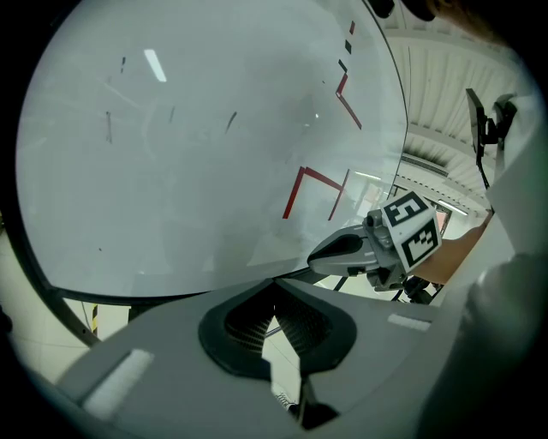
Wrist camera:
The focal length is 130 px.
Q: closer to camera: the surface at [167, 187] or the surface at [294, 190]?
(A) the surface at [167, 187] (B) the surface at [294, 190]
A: A
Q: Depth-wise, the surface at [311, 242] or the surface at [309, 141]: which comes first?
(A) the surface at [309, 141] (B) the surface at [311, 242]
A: A
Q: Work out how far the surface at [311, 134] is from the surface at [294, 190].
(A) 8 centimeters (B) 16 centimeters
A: A
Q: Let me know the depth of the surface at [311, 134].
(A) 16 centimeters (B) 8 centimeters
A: A
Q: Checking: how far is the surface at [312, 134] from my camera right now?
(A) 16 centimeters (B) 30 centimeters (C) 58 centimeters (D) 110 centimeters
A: A
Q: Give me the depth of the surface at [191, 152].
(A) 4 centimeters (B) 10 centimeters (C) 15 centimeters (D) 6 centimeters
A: B
